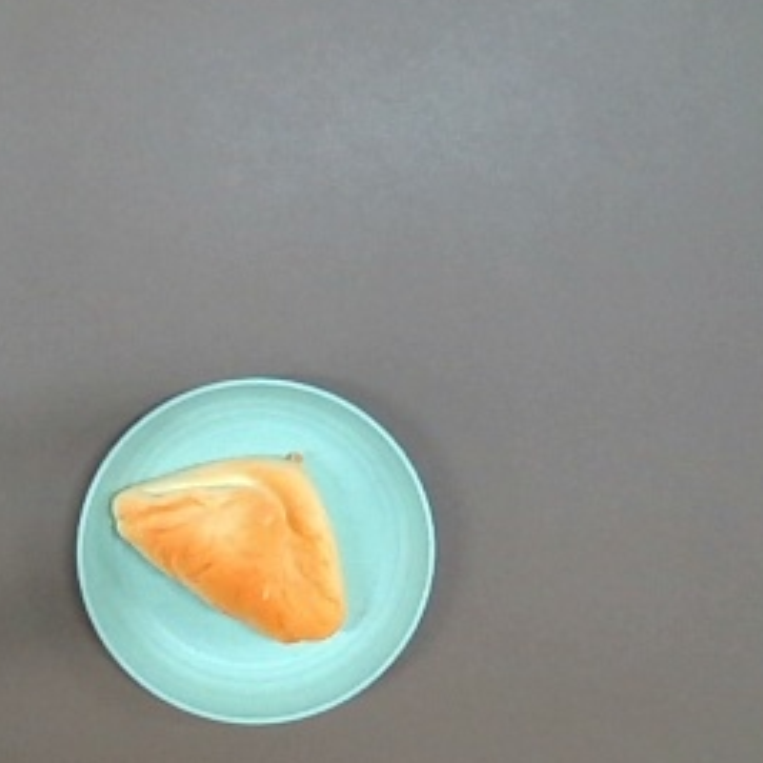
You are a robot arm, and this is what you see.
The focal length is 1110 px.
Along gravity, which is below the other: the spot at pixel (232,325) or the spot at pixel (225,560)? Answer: It's the spot at pixel (232,325).
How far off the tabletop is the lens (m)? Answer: It's 0.616 metres up.
